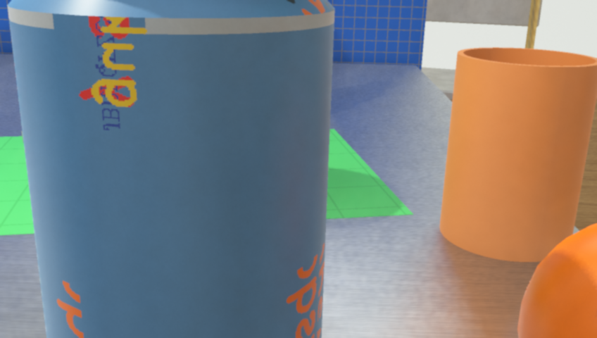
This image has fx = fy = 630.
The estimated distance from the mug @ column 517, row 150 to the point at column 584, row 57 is 7.1cm.
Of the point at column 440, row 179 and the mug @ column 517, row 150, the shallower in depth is the mug @ column 517, row 150.
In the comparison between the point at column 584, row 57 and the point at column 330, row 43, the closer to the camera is the point at column 330, row 43.
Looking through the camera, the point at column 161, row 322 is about 14.5cm away.
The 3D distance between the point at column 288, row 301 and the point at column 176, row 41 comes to 7.2cm.
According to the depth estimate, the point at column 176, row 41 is 12.6cm from the camera.
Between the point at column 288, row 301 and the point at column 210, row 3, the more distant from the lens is the point at column 288, row 301.
